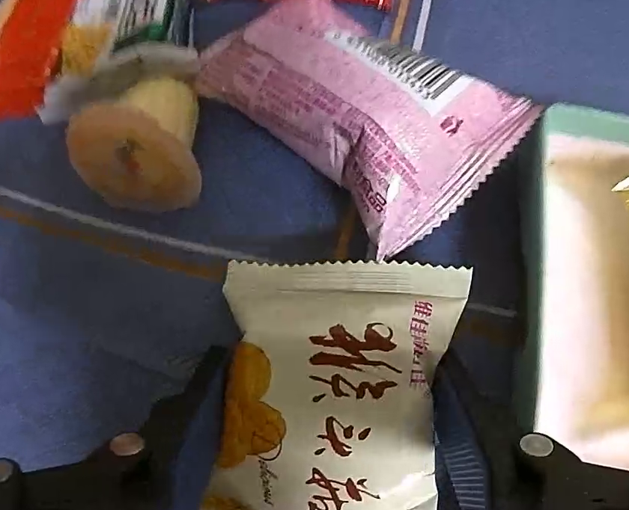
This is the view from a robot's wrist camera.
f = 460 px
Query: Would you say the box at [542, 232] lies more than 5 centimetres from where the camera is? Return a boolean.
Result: true
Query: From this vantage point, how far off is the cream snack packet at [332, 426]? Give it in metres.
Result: 0.101 metres
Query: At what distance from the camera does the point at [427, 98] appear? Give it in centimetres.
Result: 11.3 centimetres
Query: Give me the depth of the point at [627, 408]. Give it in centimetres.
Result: 11.7 centimetres
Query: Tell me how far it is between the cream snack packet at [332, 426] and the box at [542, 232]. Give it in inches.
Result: 2.8 inches
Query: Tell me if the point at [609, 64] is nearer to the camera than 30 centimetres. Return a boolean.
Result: true
